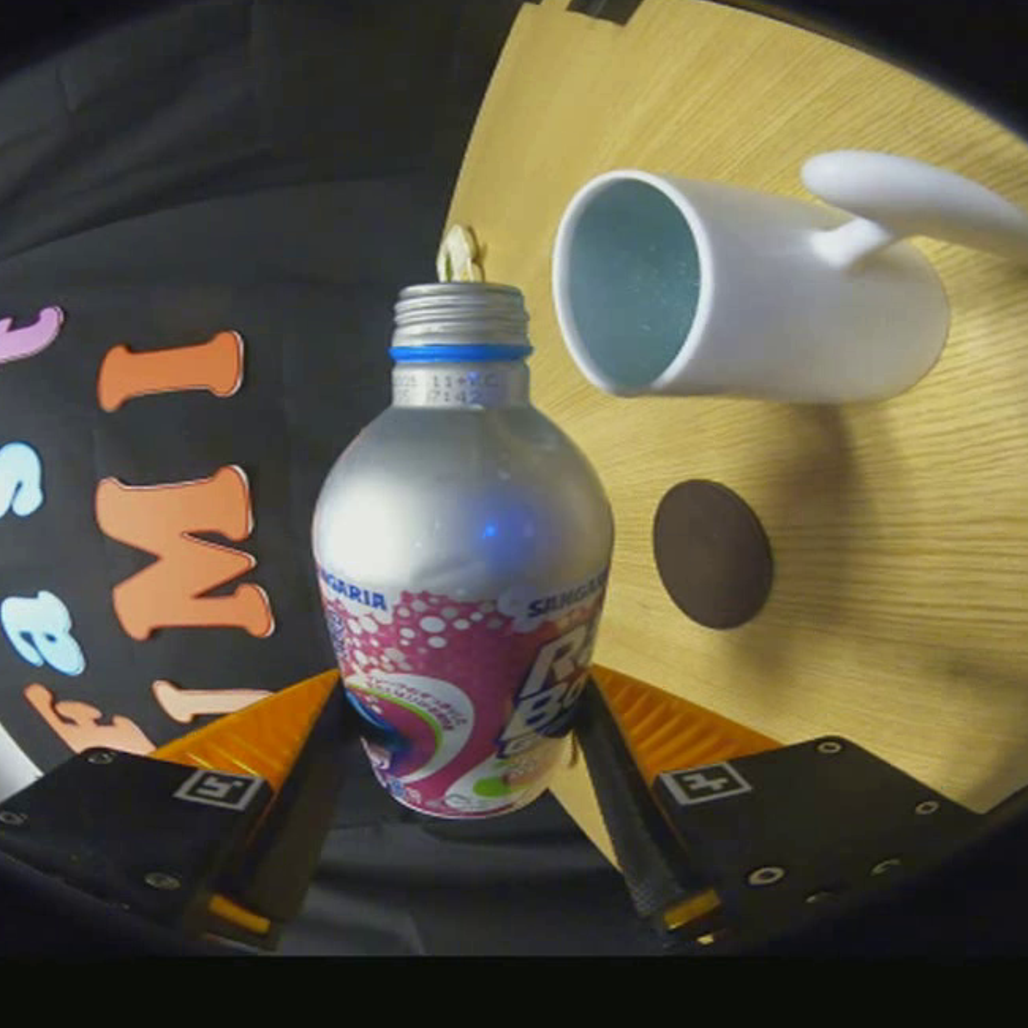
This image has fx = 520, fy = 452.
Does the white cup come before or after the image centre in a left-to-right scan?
After
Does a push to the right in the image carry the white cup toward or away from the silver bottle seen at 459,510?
Away from
